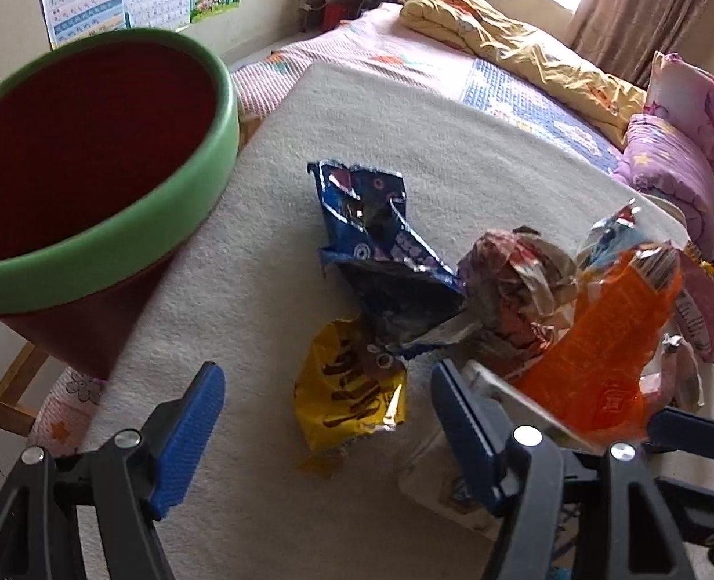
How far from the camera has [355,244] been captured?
0.170 meters

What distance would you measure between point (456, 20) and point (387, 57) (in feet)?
1.735

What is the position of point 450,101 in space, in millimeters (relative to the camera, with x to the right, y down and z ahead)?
(93, -179, 299)

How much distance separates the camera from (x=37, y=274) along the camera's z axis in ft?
0.313

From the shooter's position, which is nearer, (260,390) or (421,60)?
(260,390)

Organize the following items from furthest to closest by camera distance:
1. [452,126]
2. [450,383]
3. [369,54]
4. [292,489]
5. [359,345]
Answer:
1. [369,54]
2. [452,126]
3. [359,345]
4. [292,489]
5. [450,383]

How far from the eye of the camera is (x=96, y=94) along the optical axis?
187mm

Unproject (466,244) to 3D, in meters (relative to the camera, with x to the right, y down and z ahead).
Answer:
(0.065, -0.027, 0.204)

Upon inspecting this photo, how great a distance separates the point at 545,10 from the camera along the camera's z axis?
1.675 meters

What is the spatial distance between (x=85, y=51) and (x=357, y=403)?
0.292 m

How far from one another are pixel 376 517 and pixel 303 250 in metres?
0.130

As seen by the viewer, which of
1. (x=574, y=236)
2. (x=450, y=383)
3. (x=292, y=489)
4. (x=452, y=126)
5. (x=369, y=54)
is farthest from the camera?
(x=369, y=54)

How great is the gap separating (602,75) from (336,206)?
6.519 ft

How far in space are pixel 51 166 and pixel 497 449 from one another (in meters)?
0.335

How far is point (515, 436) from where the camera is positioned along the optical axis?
0.072m

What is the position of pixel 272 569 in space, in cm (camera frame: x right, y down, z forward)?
(-2.9, 10.8, 10.2)

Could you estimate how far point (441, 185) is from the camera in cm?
22.6

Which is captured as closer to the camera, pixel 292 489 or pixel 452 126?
pixel 292 489

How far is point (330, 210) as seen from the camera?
17.3 cm

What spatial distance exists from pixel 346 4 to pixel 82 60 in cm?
266.9

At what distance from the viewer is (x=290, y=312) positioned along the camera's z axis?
15.9 cm

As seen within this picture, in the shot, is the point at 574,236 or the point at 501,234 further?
the point at 574,236

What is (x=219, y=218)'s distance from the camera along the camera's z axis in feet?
0.578
